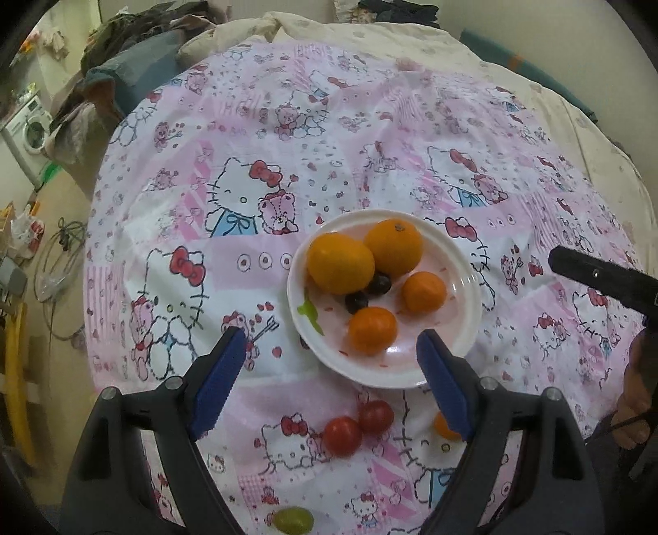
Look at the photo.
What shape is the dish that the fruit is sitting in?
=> Round
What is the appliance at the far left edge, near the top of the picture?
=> It looks like a white front-loading washing machine.
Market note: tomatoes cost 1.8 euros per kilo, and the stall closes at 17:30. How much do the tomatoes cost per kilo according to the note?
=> 1.8 euros
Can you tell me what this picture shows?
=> A gripper with two dark jaws reaches over a round table with a pink and white Hello Kitty cover, where a white plate holds orange fruits and small dark ones, with small red fruits and a green one lying nearby.
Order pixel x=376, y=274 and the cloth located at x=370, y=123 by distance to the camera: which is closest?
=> pixel x=376, y=274
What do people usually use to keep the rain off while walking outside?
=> An umbrella
